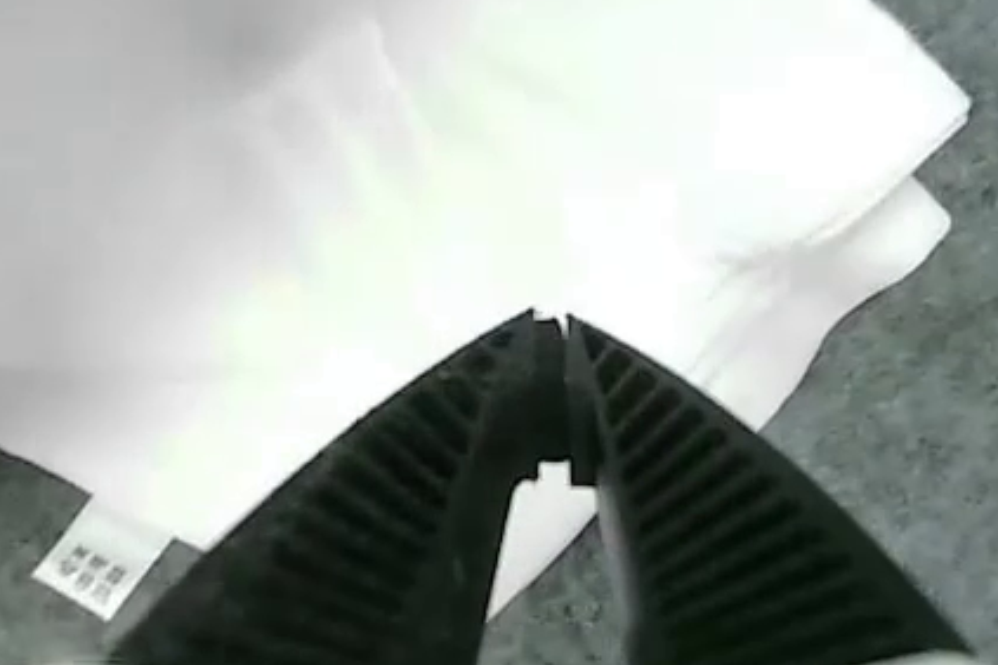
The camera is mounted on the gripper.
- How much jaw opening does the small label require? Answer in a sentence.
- Width-wise, the small label comes in at 0.6 inches.
